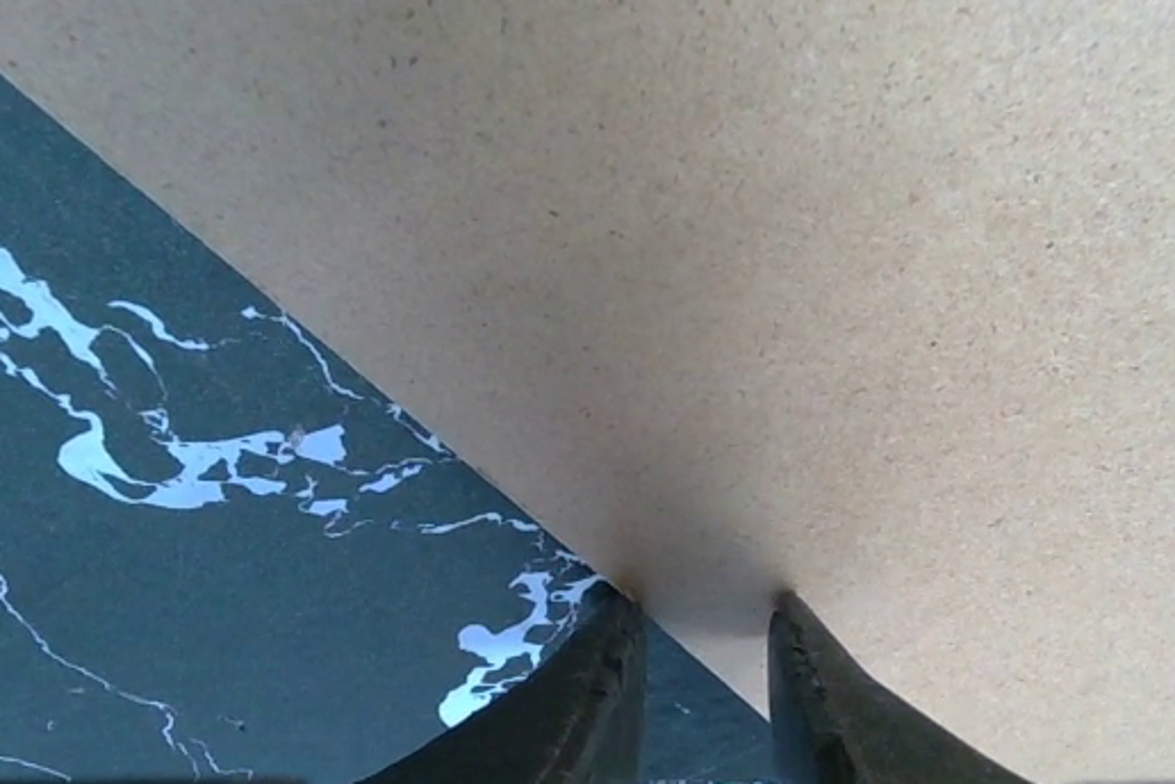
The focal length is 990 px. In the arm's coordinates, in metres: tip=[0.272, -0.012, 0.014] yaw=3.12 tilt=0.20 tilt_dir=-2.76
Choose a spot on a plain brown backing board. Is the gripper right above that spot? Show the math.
Plain brown backing board: pixel (1055, 292)
Spot straight below the gripper: (704, 607)
Gap right in the picture ≈ 0.038 m
Gap up in the picture ≈ 0.058 m
Picture right, in the arm's axes = (cos(yaw), sin(yaw)) = (cos(3.12), sin(3.12)) = (-1.000, 0.022)
Picture up, in the arm's axes = (-sin(yaw), cos(yaw)) = (-0.022, -1.000)
Move = gap right · picture right + gap up · picture up = 0.038 · (-1.000, 0.022) + 0.058 · (-0.022, -1.000) = (-0.039, -0.057) m
Target = tip + move = (0.272, -0.012) + (-0.039, -0.057) = (0.233, -0.069) m
Distance to move = √((-0.039)² + (-0.057)²) = 0.069 m
Lined up (within 0.02 m)? 0.069 ≥ 0.02, so no
